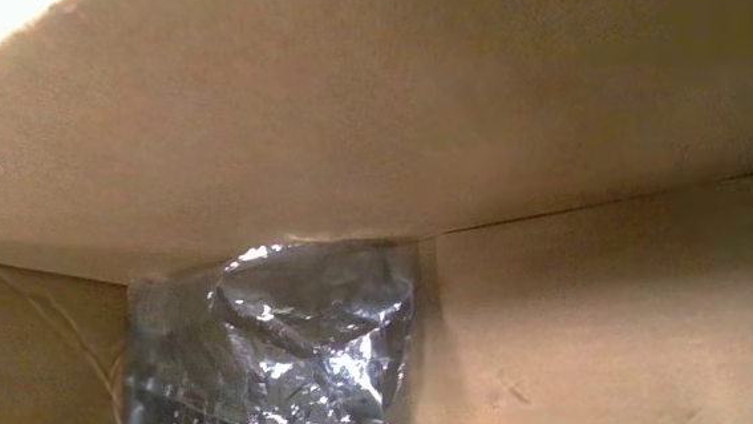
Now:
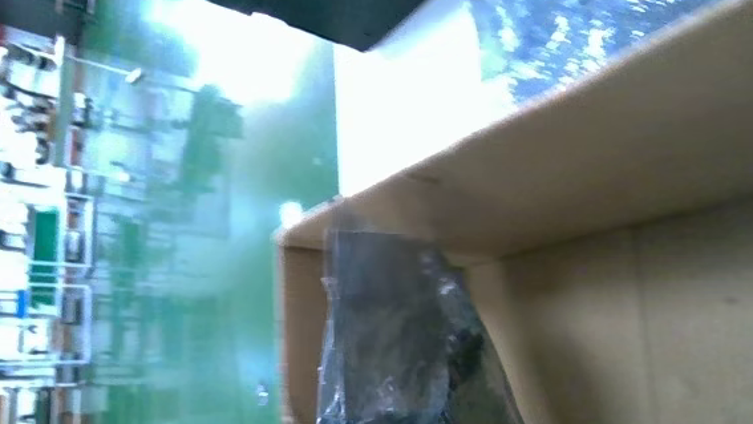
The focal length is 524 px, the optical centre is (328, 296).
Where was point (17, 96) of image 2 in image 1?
out of view
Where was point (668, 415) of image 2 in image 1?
out of view
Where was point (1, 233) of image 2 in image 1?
out of view
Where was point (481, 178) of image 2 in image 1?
[52, 157]
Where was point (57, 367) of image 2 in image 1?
out of view
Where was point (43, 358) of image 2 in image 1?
out of view
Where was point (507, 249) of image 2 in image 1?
[184, 269]
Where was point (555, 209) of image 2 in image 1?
[205, 222]
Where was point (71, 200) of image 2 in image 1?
out of view
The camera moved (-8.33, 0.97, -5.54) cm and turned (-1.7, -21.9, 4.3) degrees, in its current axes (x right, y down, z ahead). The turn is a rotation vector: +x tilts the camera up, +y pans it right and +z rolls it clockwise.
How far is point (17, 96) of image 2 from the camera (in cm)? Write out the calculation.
In image 1: out of view, so can't triangulate
Depth ≈ 420.1 cm
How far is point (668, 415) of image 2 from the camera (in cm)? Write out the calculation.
In image 1: out of view, so can't triangulate
Depth ≈ 25.7 cm
